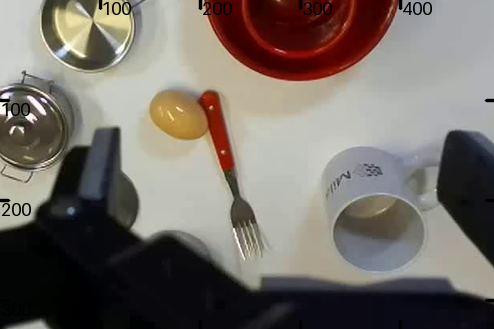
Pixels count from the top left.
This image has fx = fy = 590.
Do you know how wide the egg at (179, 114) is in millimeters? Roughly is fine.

Around 43 millimetres.

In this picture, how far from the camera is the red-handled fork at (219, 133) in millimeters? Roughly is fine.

Around 597 millimetres.

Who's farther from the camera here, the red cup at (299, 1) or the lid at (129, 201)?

The lid.

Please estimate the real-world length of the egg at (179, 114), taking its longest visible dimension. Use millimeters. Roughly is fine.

Around 62 millimetres.

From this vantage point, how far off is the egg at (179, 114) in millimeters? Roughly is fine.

Around 571 millimetres.

